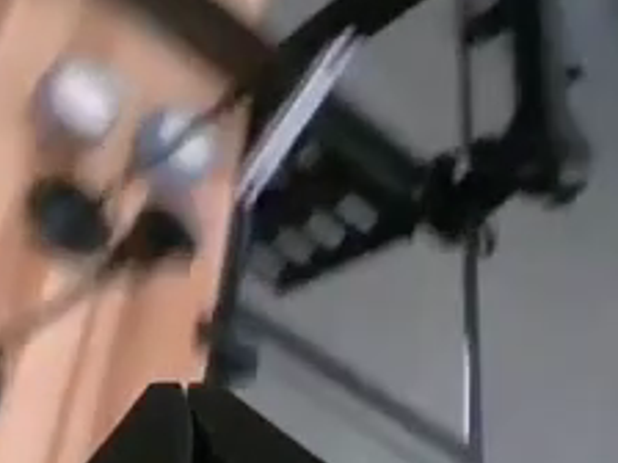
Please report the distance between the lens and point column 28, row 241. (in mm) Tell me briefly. The distance from the camera to point column 28, row 241 is 634mm.
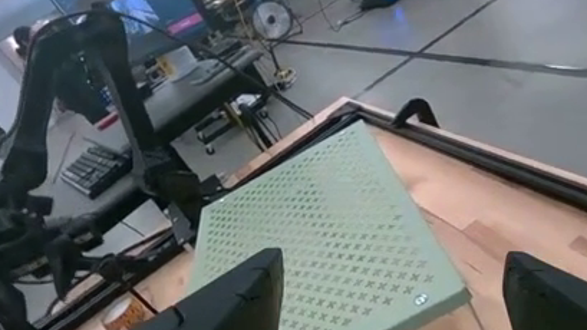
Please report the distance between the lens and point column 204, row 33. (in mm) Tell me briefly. The distance from the camera to point column 204, row 33 is 1098mm.
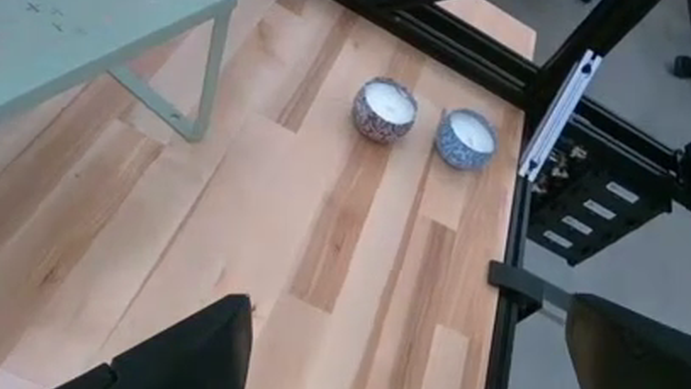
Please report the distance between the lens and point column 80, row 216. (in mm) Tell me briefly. The distance from the camera to point column 80, row 216 is 444mm.
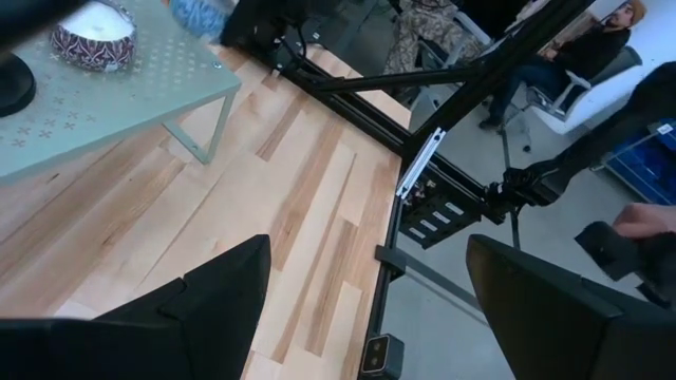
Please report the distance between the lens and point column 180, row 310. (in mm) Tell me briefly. The distance from the camera to point column 180, row 310 is 61mm.
